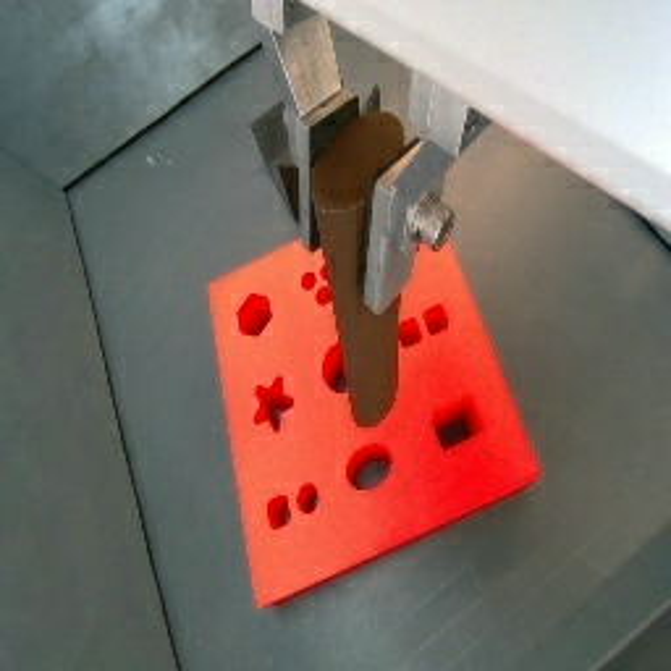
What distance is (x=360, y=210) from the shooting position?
123mm

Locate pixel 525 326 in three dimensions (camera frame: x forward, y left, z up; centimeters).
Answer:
(38.8, -18.8, 0.9)

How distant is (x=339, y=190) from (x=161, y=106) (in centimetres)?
53.4

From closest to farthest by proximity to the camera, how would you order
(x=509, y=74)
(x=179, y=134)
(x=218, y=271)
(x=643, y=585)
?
1. (x=509, y=74)
2. (x=643, y=585)
3. (x=218, y=271)
4. (x=179, y=134)

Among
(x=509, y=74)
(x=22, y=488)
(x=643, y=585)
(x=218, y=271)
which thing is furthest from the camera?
(x=218, y=271)

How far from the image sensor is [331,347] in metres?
0.365

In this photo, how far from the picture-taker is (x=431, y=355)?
0.345m

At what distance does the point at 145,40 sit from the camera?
1.715ft

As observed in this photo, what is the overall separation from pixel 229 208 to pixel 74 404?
0.233 metres

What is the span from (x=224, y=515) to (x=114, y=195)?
35.7 centimetres

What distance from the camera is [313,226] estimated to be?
0.148 meters

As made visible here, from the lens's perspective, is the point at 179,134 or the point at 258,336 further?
the point at 179,134

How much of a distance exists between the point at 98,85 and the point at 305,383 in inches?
16.71

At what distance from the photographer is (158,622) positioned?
0.357m

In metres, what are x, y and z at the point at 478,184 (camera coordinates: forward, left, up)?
(0.443, -0.163, 0.125)

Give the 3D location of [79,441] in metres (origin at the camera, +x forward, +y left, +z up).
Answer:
(0.395, 0.241, -0.075)

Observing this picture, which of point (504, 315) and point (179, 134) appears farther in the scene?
point (179, 134)

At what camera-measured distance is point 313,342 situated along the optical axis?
14.51 inches

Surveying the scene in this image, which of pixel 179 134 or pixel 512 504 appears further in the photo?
pixel 179 134

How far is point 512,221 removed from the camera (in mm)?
423

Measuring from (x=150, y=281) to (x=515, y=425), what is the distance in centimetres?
40.5

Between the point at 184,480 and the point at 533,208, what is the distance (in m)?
0.411

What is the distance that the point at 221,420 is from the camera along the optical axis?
415 millimetres
